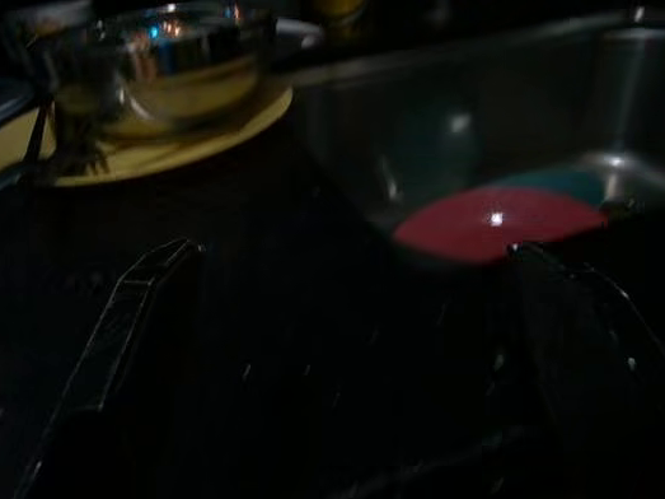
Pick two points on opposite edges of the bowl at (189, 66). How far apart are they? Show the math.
True size ≈ 14.2 cm
Edge pixels: (55, 95), (272, 49)
Size in pixels = √((272 − 55)² + (95 − 49)²) = 222 px
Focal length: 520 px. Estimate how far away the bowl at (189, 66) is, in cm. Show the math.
Distance = focal length × true size ÷ size in pixels = 520 × 14.2 ÷ 222 = 33.3 cm
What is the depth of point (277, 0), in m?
0.52
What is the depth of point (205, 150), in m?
0.34
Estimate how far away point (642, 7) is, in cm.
64.7
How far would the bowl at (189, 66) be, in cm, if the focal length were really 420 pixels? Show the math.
Distance = focal length × true size ÷ size in pixels = 420 × 14.2 ÷ 222 = 26.9 cm
